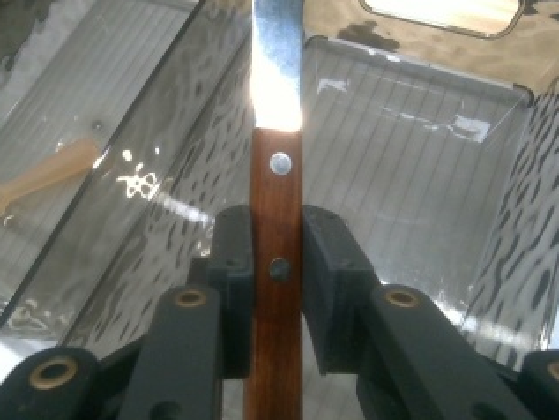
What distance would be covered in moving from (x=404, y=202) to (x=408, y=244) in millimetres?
25

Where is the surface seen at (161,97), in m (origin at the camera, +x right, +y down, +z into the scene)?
(-0.061, -0.058, 0.193)

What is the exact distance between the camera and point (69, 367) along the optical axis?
55mm

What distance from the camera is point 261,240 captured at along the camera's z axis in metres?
0.085

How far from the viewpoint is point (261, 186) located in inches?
3.35

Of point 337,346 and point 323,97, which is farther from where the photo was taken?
point 323,97

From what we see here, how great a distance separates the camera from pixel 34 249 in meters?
0.232

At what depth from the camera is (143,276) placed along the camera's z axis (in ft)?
0.590

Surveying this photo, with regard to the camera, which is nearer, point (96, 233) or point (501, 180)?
point (96, 233)

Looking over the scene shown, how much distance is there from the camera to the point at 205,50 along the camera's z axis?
0.218 m

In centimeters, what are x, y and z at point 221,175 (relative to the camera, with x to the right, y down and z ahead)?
(-3.5, -2.0, 22.7)

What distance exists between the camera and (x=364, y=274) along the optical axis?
73 mm

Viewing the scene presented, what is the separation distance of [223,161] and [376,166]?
94 millimetres

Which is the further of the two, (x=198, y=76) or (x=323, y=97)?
(x=323, y=97)

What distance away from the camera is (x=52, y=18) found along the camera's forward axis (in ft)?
0.935

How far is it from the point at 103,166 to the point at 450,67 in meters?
0.223

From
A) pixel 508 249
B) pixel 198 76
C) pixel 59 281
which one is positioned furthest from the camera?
pixel 198 76

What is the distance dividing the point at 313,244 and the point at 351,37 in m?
0.229

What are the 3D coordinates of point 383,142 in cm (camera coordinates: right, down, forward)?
(6.4, -4.2, 24.6)

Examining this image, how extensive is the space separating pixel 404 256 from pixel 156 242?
0.136m

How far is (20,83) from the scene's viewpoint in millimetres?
272

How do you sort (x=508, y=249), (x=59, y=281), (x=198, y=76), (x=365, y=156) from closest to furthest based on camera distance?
(x=59, y=281) → (x=508, y=249) → (x=198, y=76) → (x=365, y=156)
